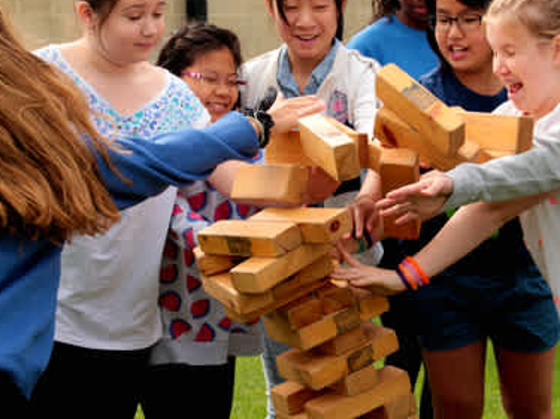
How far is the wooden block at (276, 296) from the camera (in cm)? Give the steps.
Endpoints: (203, 286), (335, 264)
Physical size ≈ 37.1 cm
Size in pixels = √((335 − 203)² + (286 − 264)²) = 134 px
Focal length ≈ 940 px
Distance from the camera = focal length × physical size ÷ size in pixels = 940 × 37.1 ÷ 134 = 260.3 cm
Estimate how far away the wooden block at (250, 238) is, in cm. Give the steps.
Endpoints: (197, 238), (301, 238)
Physical size ≈ 27.9 cm
Size in pixels = 301 − 197 = 104 px
Distance from the camera = focal length × physical size ÷ size in pixels = 940 × 27.9 ÷ 104 = 252.2 cm
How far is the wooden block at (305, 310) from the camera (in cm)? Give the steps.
Endpoints: (287, 321), (323, 302)
Physical size ≈ 11.7 cm
Size in pixels = √((323 − 287)² + (321 − 302)²) = 41 px
Distance from the camera = focal length × physical size ÷ size in pixels = 940 × 11.7 ÷ 41 = 268.2 cm
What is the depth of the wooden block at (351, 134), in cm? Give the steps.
Endpoints: (333, 118), (364, 169)
Physical size ≈ 17.0 cm
Size in pixels = √((364 − 333)² + (169 − 118)²) = 60 px
Distance from the camera = focal length × physical size ÷ size in pixels = 940 × 17.0 ÷ 60 = 266.3 cm
